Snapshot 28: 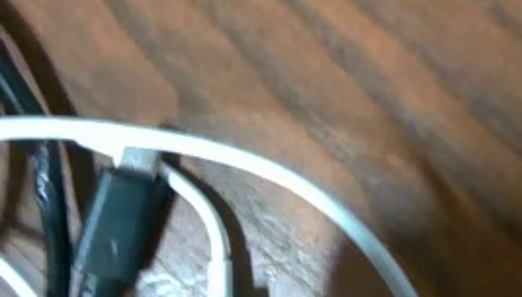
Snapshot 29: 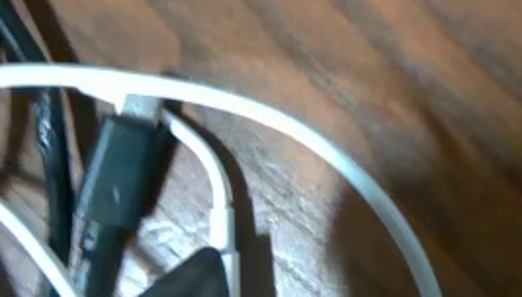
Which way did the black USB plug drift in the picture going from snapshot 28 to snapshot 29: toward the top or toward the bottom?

toward the top

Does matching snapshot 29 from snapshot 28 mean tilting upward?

no

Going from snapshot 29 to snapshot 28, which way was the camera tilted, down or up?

up

